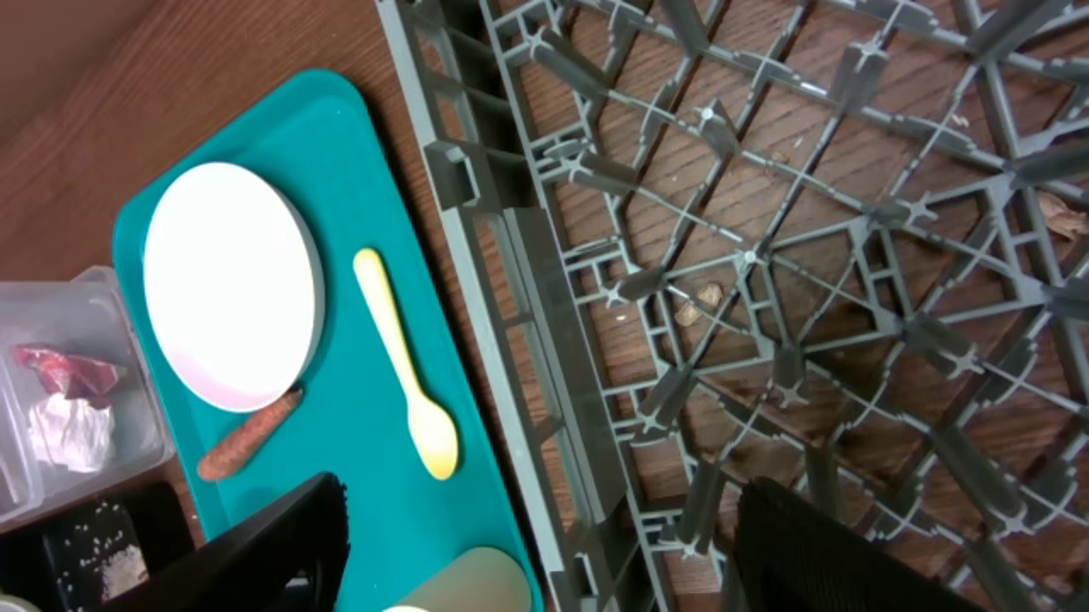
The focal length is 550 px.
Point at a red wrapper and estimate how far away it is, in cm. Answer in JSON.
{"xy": [77, 376], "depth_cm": 44.7}
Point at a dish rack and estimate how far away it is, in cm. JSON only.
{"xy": [822, 354], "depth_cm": 26.1}
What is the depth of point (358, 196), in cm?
37.2
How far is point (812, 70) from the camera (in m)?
0.257
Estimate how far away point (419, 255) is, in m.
0.345
